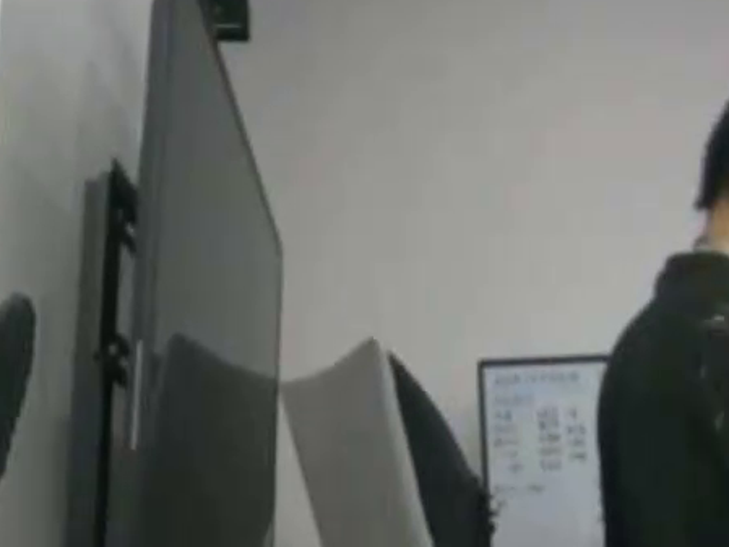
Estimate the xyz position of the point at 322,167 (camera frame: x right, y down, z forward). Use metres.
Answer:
(-0.160, -0.291, 2.931)

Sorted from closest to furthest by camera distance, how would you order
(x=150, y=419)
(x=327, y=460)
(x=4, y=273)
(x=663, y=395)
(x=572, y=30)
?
(x=150, y=419) → (x=4, y=273) → (x=663, y=395) → (x=327, y=460) → (x=572, y=30)

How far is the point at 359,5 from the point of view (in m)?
3.029

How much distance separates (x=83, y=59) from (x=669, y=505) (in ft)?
2.861

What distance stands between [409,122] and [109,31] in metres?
1.853

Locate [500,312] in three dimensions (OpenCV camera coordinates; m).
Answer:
(0.465, 0.103, 2.766)

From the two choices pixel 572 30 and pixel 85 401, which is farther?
pixel 572 30

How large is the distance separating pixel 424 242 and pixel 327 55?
65.8 cm

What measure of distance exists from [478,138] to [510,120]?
4.88 inches

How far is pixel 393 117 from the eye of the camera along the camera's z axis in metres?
2.939

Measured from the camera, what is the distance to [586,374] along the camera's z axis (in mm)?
2538

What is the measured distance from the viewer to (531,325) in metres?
2.756

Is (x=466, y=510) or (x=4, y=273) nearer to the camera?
(x=4, y=273)

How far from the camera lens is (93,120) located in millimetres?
1107

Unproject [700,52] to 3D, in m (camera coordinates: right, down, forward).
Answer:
(1.173, -0.579, 2.892)

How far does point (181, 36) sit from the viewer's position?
0.844 metres

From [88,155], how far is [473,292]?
187.1cm

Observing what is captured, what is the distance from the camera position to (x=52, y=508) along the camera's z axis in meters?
0.945

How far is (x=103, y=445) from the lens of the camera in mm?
877

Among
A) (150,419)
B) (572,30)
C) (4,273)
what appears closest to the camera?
(150,419)

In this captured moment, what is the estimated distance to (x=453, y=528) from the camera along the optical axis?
1687 mm

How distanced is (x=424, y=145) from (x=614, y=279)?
0.747 m

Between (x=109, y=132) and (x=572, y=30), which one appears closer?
(x=109, y=132)
